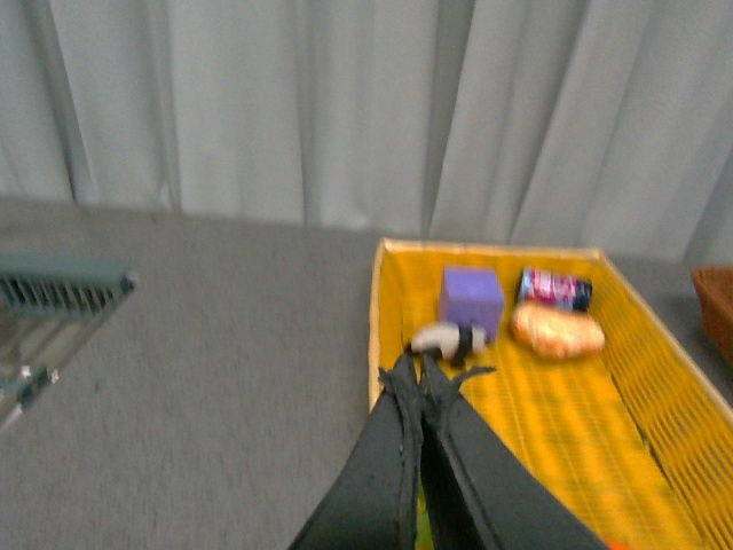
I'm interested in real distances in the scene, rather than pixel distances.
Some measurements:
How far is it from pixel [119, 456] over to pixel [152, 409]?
They're about 5.2 centimetres apart.
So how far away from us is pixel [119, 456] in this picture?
Its depth is about 38.2 centimetres.
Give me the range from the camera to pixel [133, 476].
The camera is 36.9 centimetres from pixel [133, 476].
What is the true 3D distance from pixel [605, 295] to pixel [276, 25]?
52.4 centimetres or so.
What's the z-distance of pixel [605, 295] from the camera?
About 53.4 centimetres from the camera.
